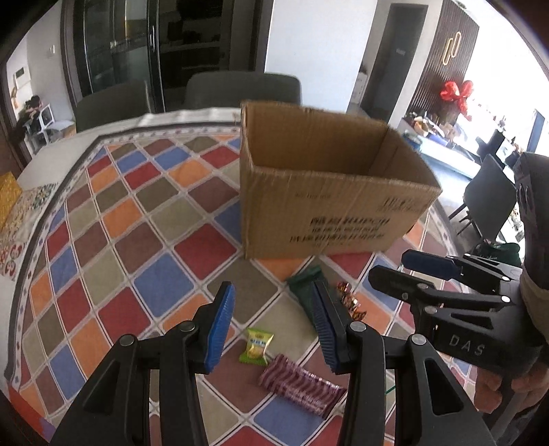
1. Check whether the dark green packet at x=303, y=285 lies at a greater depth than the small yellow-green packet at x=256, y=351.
Yes.
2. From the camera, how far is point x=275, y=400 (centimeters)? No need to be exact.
18 centimeters.
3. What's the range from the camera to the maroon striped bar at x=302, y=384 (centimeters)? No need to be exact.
18 centimeters.
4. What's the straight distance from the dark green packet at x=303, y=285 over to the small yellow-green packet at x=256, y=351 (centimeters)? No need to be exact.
10 centimeters.
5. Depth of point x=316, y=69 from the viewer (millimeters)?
982 millimeters.
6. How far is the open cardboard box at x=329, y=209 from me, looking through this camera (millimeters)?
195 millimeters.
